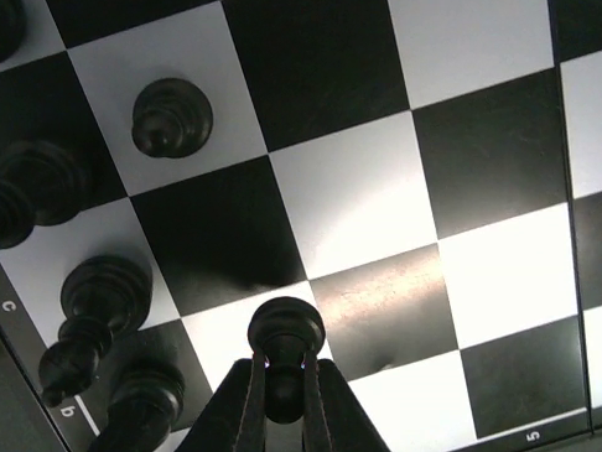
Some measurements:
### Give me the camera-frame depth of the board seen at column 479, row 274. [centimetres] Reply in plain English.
From the look of it, the board seen at column 479, row 274 is 11.9 centimeters from the camera.

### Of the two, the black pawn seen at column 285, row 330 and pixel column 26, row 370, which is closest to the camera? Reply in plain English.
In this photo, of the black pawn seen at column 285, row 330 and pixel column 26, row 370, the one closer to the camera is the black pawn seen at column 285, row 330.

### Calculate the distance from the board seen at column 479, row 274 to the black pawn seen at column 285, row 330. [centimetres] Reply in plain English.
The straight-line distance between the board seen at column 479, row 274 and the black pawn seen at column 285, row 330 is 5.2 centimeters.

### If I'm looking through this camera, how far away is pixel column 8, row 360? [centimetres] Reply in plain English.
The depth of pixel column 8, row 360 is 11.5 centimeters.

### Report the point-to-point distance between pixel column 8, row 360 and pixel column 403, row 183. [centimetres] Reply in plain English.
The distance of pixel column 8, row 360 from pixel column 403, row 183 is about 10.3 centimeters.

